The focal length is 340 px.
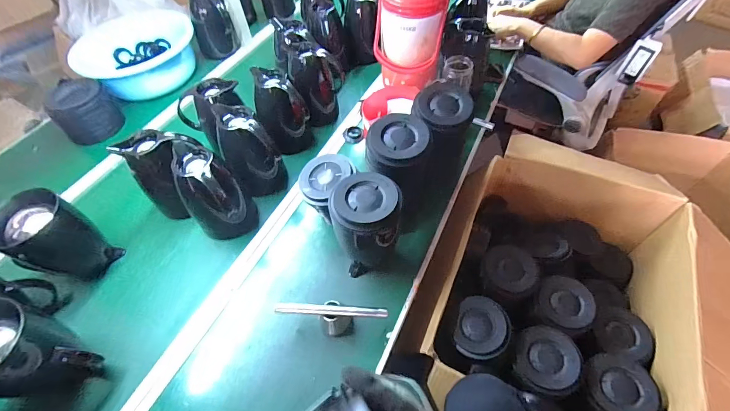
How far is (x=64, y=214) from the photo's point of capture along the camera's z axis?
0.630 metres

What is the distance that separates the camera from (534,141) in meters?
0.955

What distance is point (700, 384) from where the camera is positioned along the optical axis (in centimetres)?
58.2

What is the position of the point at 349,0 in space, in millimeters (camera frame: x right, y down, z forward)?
(-49, -628, 1038)

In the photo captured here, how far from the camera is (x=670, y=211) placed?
2.670 ft

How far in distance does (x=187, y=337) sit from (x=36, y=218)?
1.167 ft

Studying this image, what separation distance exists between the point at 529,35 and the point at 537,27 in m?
0.031

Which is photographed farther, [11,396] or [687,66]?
[687,66]

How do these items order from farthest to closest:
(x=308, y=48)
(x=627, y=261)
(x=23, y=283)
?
1. (x=627, y=261)
2. (x=308, y=48)
3. (x=23, y=283)

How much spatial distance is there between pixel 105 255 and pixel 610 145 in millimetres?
1762

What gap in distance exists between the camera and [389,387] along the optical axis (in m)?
0.261

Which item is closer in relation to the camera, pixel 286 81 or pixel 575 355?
pixel 575 355

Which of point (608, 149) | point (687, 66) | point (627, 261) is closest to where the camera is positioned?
point (627, 261)

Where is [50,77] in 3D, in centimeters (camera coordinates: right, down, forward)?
(-169.9, -69.0, 182.7)

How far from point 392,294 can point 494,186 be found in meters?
0.488

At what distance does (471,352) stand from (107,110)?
1162 millimetres

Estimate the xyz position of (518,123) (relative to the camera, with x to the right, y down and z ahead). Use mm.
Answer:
(611, -328, 1349)

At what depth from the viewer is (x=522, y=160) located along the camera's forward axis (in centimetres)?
91.2

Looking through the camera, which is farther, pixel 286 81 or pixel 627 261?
pixel 627 261

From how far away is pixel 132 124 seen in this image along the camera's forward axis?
1059 millimetres

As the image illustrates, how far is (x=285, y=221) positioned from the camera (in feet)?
2.599

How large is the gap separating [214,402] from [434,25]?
0.891m

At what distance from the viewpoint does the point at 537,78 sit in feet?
3.736
